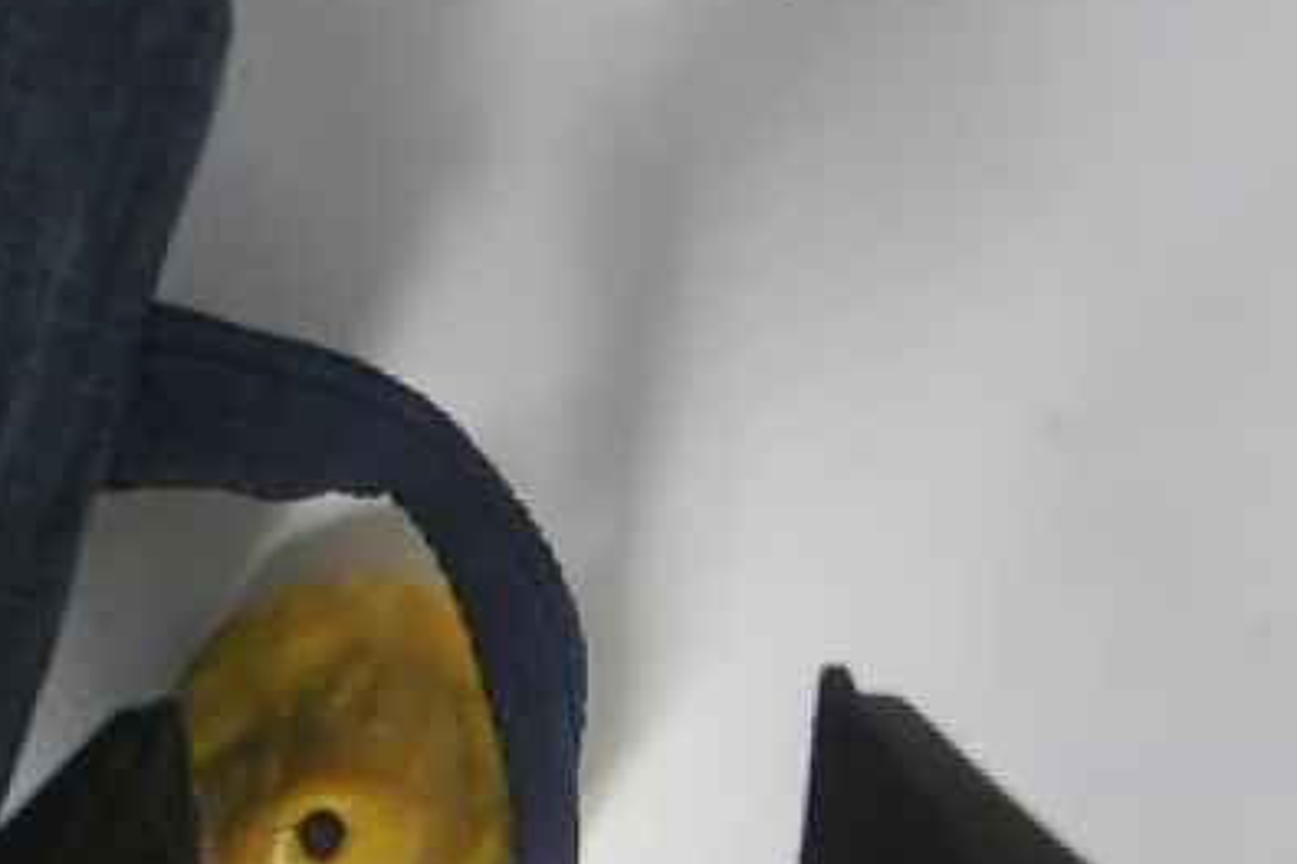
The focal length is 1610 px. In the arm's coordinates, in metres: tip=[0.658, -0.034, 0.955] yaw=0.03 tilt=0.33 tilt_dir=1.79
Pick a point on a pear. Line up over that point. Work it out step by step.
Pear: pixel (329, 845)
Where the gripper would land: (543, 526)
Offset right in the picture ≈ -0.025 m
Offset up in the picture ≈ -0.029 m
Picture right, in the arm's axes = (cos(yaw), sin(yaw)) = (cos(0.03), sin(0.03)) = (1.000, 0.030)
Picture up, in the arm's axes = (-sin(yaw), cos(yaw)) = (-0.030, 1.000)
Move = offset right · picture right + offset up · picture up = -0.025 · (1.000, 0.030) + (-0.029) · (-0.030, 1.000) = (-0.024, -0.030) m
Target = tip + move = (0.658, -0.034) + (-0.024, -0.030) = (0.634, -0.064) m
Distance to move = √((-0.024)² + (-0.030)²) = 0.038 m
Lined up before moving (within 0.02 m)? 0.038 ≥ 0.02, so no
